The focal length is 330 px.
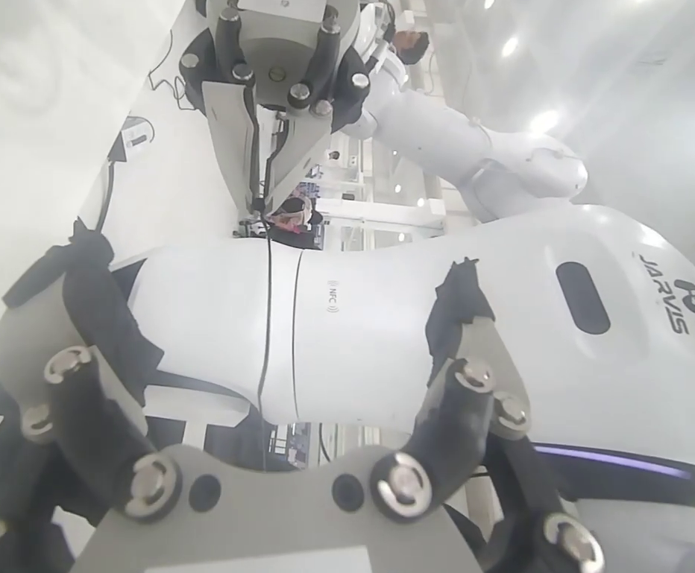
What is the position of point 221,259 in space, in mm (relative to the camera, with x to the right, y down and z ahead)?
(-156, -33, 384)

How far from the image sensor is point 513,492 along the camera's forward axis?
0.269ft

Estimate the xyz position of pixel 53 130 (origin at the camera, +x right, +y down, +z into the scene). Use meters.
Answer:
(-0.246, -0.130, 0.227)

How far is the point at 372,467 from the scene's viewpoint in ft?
0.219

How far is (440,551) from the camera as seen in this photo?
62 millimetres

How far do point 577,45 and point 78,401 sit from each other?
5.719m

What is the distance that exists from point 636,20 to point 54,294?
5.376m

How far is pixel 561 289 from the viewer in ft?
1.168

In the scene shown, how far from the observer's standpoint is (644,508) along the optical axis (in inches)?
13.47

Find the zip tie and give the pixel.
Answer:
(268,312)

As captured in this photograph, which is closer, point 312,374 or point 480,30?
point 312,374

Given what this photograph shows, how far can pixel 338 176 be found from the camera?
555.0cm

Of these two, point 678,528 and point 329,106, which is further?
point 678,528

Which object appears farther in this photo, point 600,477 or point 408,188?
point 408,188

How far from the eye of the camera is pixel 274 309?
0.364m

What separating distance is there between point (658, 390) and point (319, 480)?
1.144 feet

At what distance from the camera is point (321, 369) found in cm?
35.9

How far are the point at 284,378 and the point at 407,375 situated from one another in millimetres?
125
